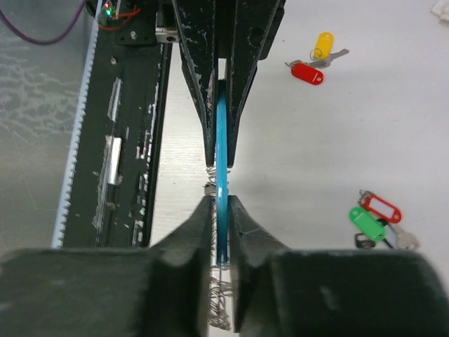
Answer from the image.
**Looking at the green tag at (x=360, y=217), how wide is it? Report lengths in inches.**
Close to 0.9 inches.

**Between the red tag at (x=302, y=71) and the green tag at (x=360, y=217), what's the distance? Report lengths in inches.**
Close to 8.6 inches.

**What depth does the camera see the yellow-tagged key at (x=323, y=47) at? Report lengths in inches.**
Depth: 15.9 inches.

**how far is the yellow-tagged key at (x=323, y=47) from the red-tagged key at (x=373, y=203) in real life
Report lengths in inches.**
~9.3 inches

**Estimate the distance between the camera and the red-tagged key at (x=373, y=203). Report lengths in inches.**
13.5 inches.

